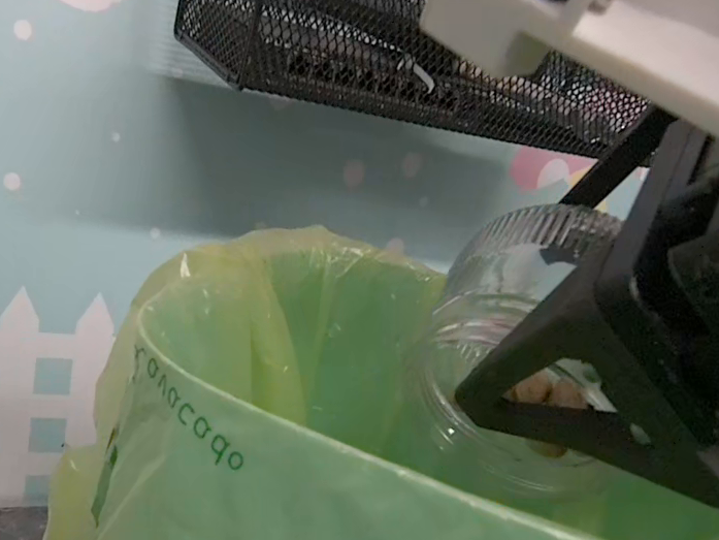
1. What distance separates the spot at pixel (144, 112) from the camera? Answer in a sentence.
In camera coordinates, the spot at pixel (144, 112) has a depth of 52.2cm.
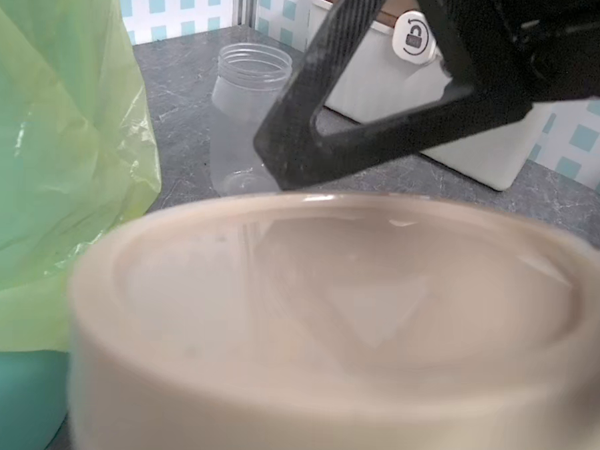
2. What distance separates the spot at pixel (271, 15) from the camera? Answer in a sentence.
In camera coordinates, the spot at pixel (271, 15) has a depth of 84.1cm.
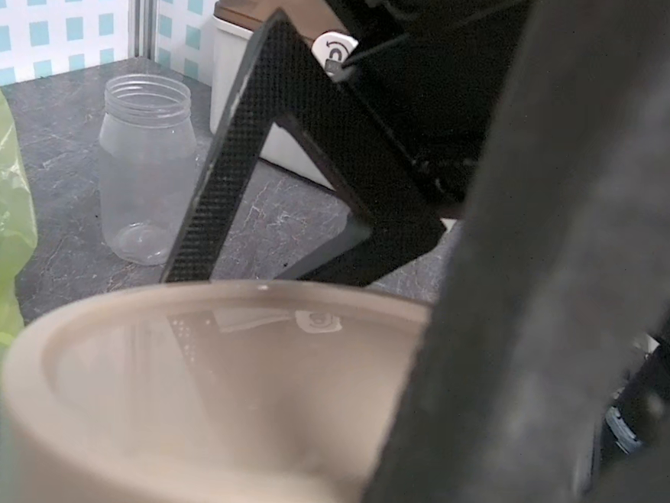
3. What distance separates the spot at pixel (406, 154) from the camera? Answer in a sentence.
In camera coordinates, the spot at pixel (406, 154) has a depth of 14.0cm.
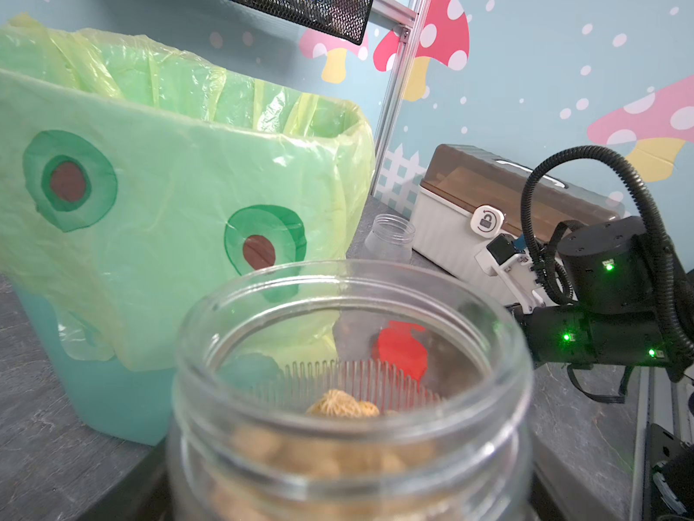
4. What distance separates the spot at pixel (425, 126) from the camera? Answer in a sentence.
In camera coordinates, the spot at pixel (425, 126) has a depth of 78.3cm.
